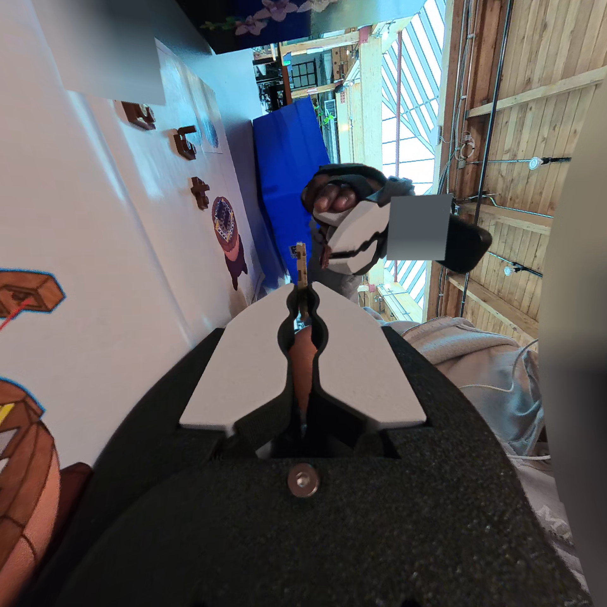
[request] Check which of the surface at (103, 310) and the surface at (348, 454) is farther from the camera. Reply in plain English.
[reply] That would be the surface at (348, 454).
[request] Check which of the surface at (230, 153) and the surface at (442, 90) is farther from the camera. Reply in plain English.
[reply] That would be the surface at (442, 90).
[request] Check which of the surface at (87, 113) and the surface at (517, 301) is farther from the camera. Reply in plain English.
[reply] That would be the surface at (517, 301).
[request] How far away does the surface at (518, 214) sit from the point where this was shot? Reply in plain English.
[reply] It's roughly 3100 mm from the lens.
[request] How far are the surface at (517, 301) and the surface at (348, 454) from each other? Reply in plain English.
[reply] Around 4394 mm, point to point.
